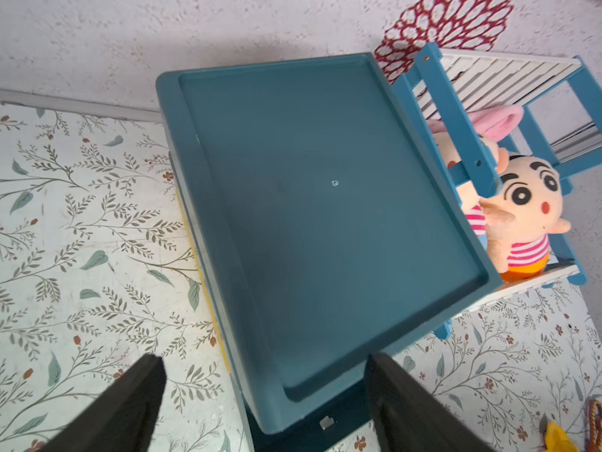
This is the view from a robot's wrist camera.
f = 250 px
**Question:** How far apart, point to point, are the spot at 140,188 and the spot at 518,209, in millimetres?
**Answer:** 506 millimetres

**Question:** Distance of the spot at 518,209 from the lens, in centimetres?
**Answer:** 36.0 centimetres

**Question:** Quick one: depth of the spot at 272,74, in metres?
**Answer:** 0.187 metres

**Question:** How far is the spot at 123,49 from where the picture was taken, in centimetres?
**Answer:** 31.0 centimetres

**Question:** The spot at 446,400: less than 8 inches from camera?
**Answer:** Nope

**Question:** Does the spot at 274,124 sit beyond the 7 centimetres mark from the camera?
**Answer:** Yep

